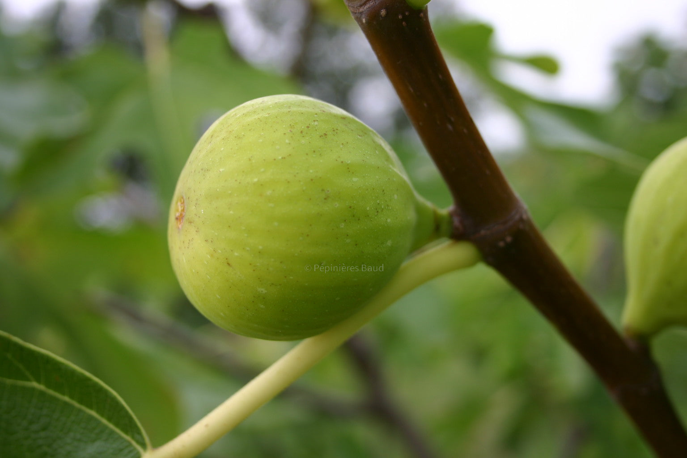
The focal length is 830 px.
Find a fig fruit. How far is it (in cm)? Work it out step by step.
Location: (292, 218)
Opposite edges: (172, 255), (407, 181)
Size in the image = √((407 - 172)² + (255 - 181)²) = 246 px
Actual size ≈ 4.5 cm
Distance = focal length × actual size / size in the image = 830 × 4.5 / 246 = 15.2 cm
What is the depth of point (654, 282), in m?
0.187
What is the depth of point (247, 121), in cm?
15.4
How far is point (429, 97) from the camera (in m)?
0.154
